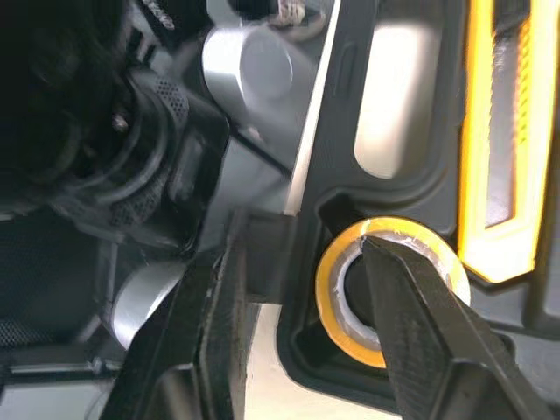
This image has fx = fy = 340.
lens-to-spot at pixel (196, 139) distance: 0.26 m.
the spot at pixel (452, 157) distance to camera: 0.12 m.
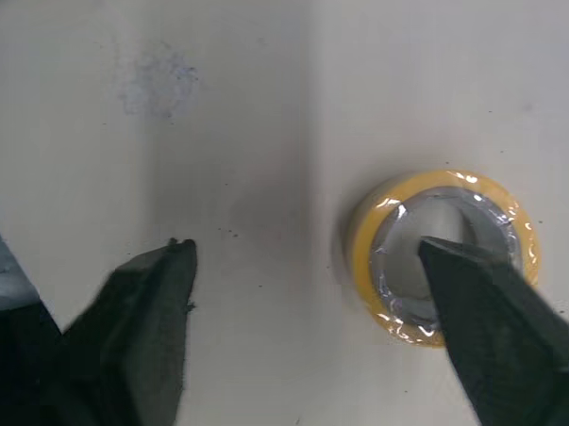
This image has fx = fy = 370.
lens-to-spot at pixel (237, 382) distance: 0.12 m.
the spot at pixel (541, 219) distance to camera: 0.11 m.
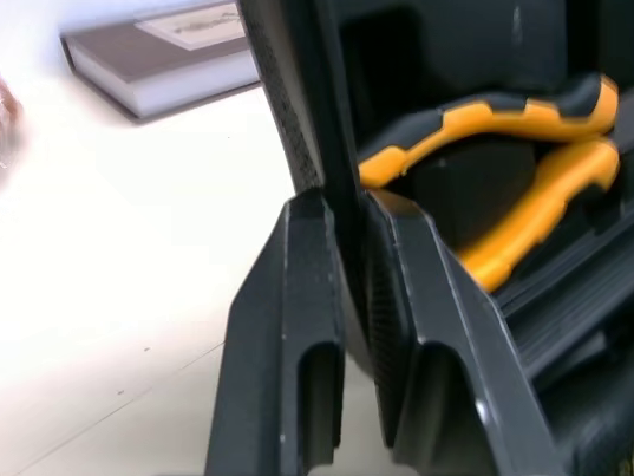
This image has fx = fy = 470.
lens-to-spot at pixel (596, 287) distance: 0.13 m.
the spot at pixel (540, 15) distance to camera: 0.12 m.
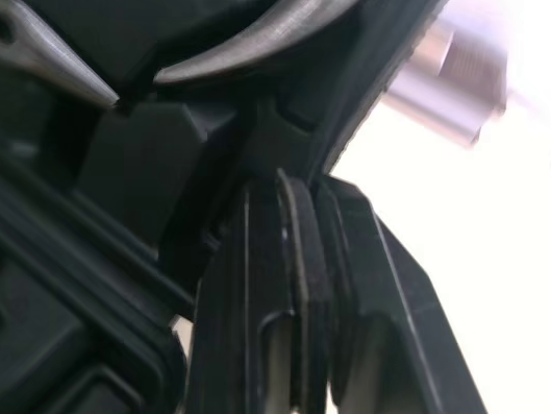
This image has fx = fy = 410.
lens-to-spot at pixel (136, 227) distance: 0.11 m.
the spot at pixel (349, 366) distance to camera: 0.06 m.
